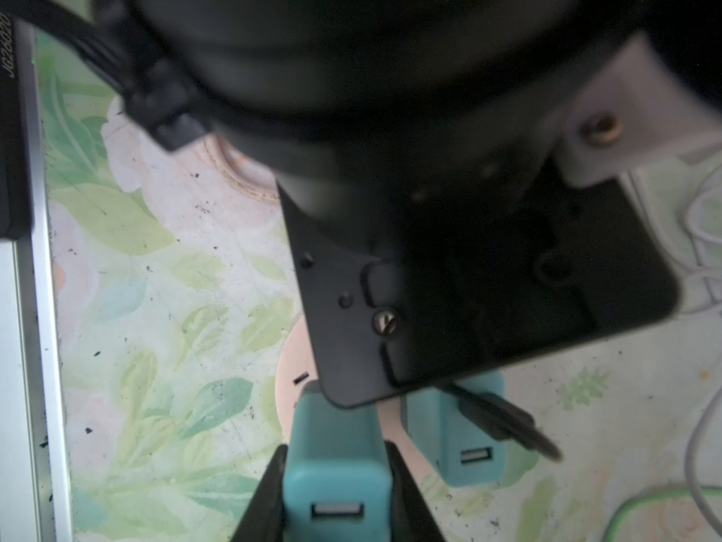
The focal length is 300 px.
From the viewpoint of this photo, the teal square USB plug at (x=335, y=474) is 2.7 inches away.
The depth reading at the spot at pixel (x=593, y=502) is 7.9 inches.
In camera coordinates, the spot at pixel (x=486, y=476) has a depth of 4.3 inches.
